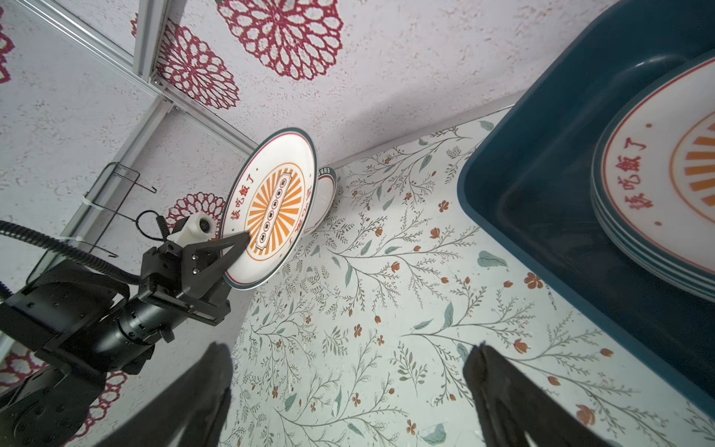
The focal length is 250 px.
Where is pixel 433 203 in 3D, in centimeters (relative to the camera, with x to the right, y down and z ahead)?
(11.7, -1.8, 37.3)

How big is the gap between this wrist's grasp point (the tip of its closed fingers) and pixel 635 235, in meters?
0.21

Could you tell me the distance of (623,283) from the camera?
201mm

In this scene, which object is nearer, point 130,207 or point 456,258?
point 456,258

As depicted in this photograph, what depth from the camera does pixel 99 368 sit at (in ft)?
0.88

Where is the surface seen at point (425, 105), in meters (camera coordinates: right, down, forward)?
(0.128, -0.190, 0.454)

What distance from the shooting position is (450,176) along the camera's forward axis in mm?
372

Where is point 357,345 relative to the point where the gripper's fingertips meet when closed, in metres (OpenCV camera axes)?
(0.004, 0.123, 0.265)

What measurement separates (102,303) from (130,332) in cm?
4.2

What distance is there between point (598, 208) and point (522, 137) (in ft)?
0.34

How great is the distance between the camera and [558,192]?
258 millimetres

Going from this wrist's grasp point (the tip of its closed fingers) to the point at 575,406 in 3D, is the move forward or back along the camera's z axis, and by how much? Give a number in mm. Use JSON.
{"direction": "forward", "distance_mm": 101}

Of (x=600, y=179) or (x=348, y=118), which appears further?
(x=348, y=118)

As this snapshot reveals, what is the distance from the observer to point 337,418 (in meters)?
0.33

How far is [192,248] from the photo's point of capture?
0.30 meters

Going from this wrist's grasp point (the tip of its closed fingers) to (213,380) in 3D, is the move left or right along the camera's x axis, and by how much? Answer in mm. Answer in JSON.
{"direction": "left", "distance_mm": 46}

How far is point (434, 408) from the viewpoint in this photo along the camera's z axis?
26.1cm

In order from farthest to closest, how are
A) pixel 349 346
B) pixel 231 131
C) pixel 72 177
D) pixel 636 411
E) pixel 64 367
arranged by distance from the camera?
pixel 231 131 → pixel 72 177 → pixel 349 346 → pixel 64 367 → pixel 636 411

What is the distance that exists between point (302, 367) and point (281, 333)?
0.10 metres

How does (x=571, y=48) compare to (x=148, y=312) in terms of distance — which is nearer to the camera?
(x=571, y=48)

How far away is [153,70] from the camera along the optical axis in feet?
1.79

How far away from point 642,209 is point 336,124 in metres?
0.49

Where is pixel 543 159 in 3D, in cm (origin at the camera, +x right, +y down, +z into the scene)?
(21.0, -6.1, 27.8)

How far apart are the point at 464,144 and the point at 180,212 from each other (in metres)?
0.65

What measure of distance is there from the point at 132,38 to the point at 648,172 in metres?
0.80

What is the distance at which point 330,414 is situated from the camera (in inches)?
13.55

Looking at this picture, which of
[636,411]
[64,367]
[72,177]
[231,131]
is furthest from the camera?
[231,131]
